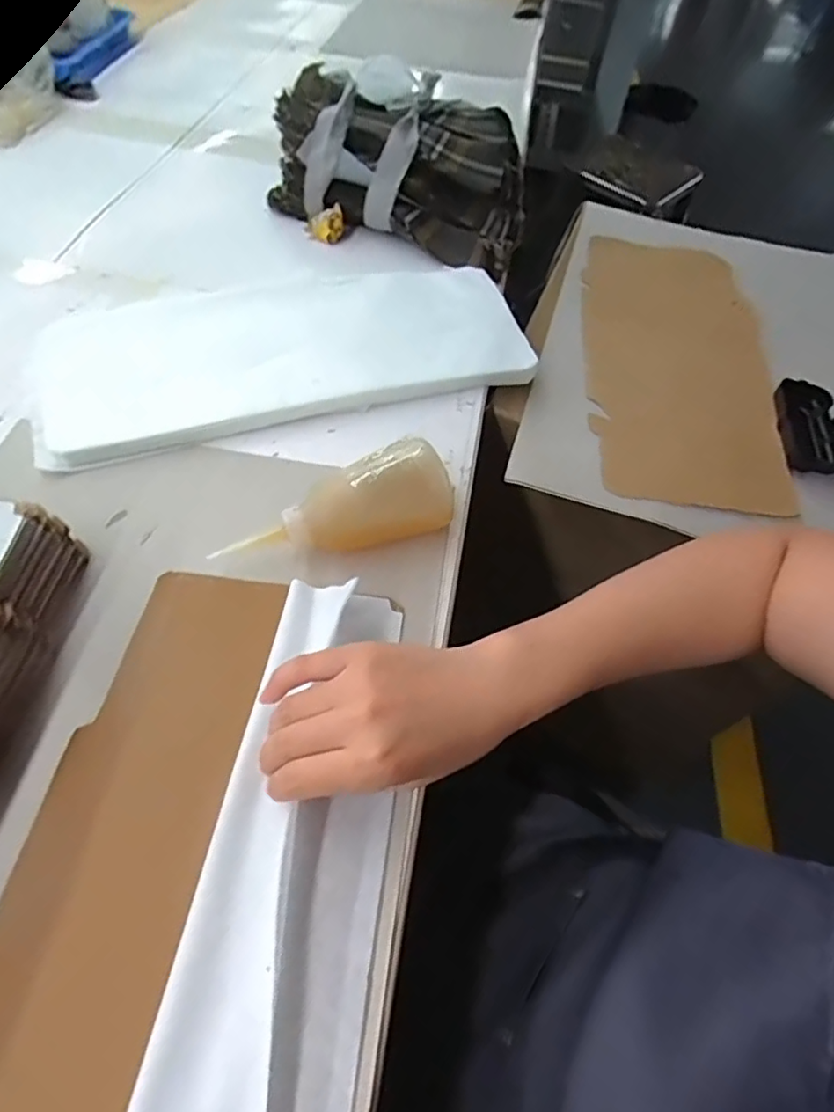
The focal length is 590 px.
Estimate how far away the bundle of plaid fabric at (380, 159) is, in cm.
65.8
